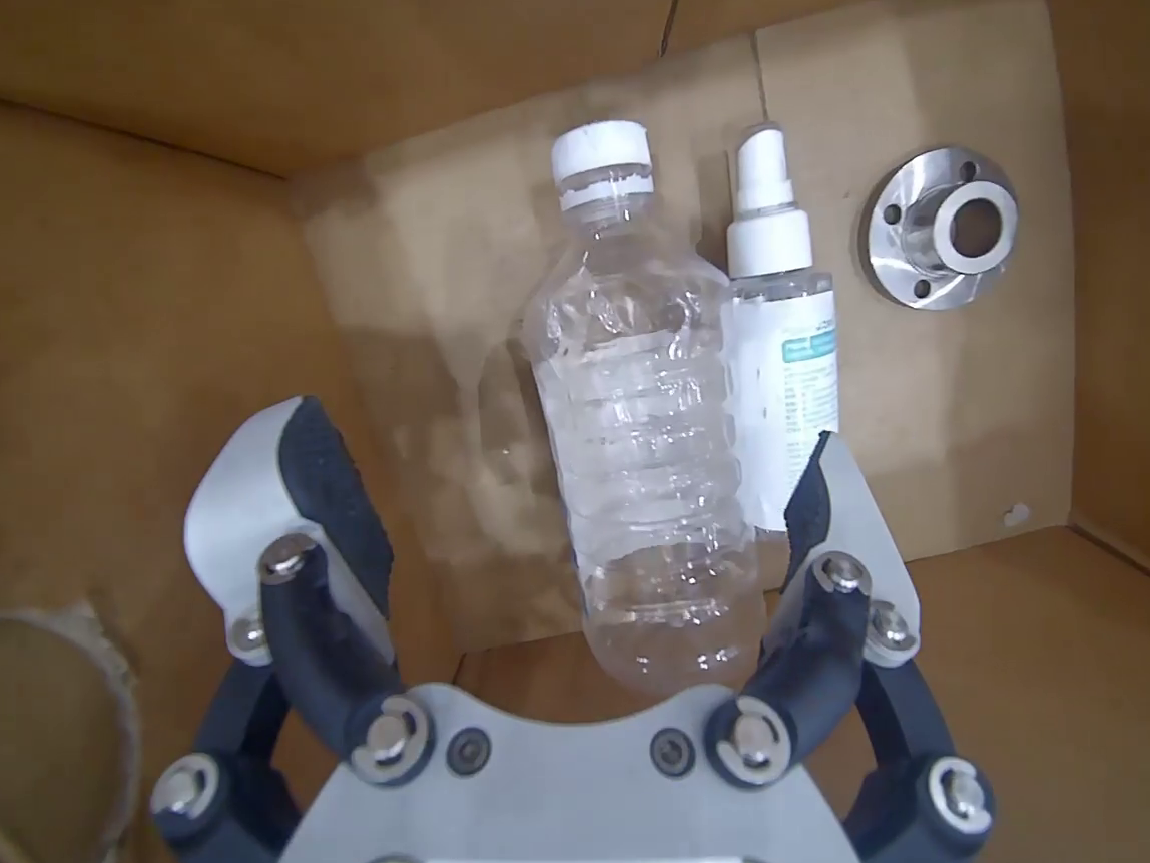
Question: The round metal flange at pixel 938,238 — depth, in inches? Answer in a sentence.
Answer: Relative to the camera, the round metal flange at pixel 938,238 sits at a depth of 6.3 inches.

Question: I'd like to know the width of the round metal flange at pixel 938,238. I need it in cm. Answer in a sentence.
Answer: From the image, the width of the round metal flange at pixel 938,238 is estimated at 5.0 centimeters.

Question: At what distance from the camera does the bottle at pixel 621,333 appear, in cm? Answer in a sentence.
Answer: The z-distance from the camera to the bottle at pixel 621,333 is 14.1 centimeters.

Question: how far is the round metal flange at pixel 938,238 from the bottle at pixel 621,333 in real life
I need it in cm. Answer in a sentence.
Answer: The distance from the bottle at pixel 621,333 to the round metal flange at pixel 938,238 is 11.9 centimeters.

